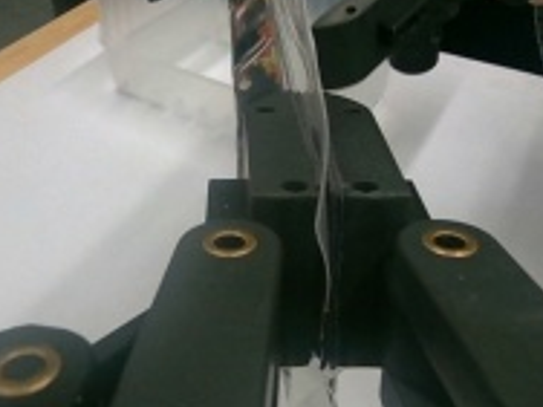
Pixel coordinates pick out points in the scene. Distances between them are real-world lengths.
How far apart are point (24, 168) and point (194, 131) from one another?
0.444 ft

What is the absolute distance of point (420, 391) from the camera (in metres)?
0.079

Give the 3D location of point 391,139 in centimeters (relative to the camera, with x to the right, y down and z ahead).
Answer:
(9.6, -5.2, 50.5)

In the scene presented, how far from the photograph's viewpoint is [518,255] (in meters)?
0.413

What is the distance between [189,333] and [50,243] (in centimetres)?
38.3

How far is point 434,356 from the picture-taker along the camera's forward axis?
69 mm

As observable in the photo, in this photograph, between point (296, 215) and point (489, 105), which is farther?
point (489, 105)

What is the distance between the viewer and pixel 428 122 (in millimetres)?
524

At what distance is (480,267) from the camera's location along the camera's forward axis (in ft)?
0.240

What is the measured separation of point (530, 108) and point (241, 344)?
1.760ft

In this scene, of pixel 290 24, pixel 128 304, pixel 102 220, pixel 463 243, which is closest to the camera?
pixel 463 243

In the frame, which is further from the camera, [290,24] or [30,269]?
[30,269]

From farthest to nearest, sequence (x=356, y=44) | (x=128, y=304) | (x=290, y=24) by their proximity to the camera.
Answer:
(x=128, y=304), (x=356, y=44), (x=290, y=24)

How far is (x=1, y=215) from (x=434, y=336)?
425 mm

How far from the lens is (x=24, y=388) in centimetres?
5.8

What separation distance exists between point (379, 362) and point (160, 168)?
399 mm

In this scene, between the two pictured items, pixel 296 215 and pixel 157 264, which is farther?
pixel 157 264

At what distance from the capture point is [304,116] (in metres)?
0.103

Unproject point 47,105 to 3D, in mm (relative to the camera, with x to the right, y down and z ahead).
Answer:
(-195, -86, 539)

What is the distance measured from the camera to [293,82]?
11.3 cm

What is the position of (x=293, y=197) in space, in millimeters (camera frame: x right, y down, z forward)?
(3, -1, 84)

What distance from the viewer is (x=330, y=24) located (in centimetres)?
16.4

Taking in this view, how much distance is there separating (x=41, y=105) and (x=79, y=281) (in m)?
0.212
